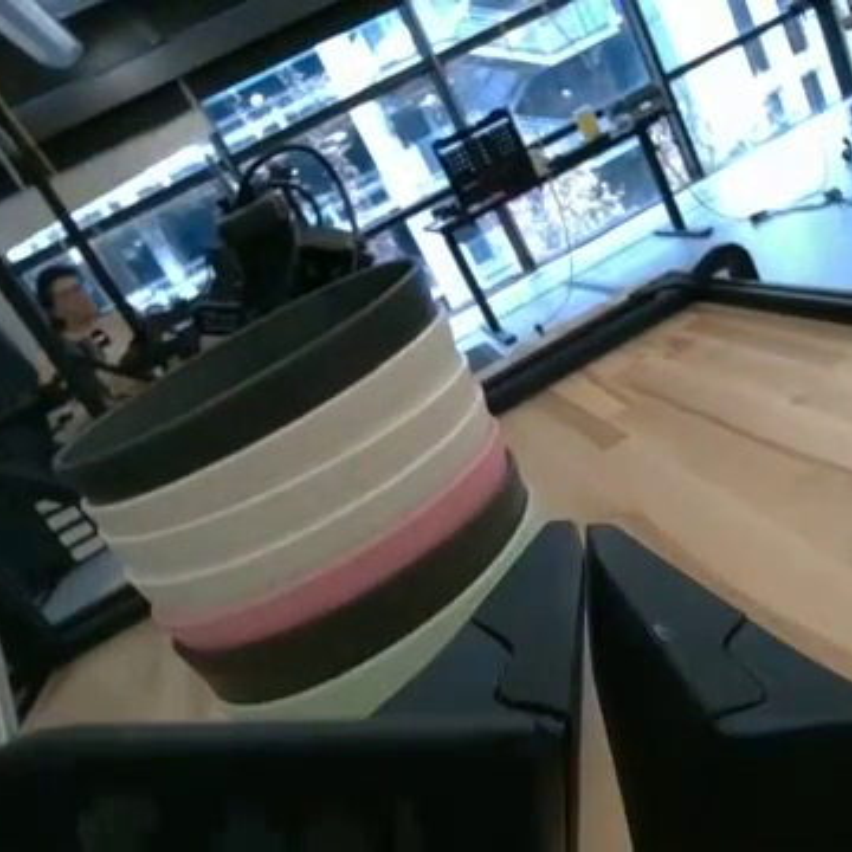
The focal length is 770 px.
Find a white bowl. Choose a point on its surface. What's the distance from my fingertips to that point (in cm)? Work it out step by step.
Where the fingertips would meet: at (600, 555), depth ≈ 10.9 cm
White bowl: at (379, 398), depth ≈ 23.5 cm
Forward = object depth - fingertip depth = 23.5 - 10.9 = 12.6 cm
Right of the fingertips ≈ -5.5 cm
Down from the fingertips ≈ -2.6 cm
Total distance = √(forward² + right² + down²) = √(12.6² + (-5.5)² + (-2.6)²) = 14.0 cm
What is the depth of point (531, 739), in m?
0.04
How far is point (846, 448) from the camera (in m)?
0.44
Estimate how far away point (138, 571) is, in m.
0.24
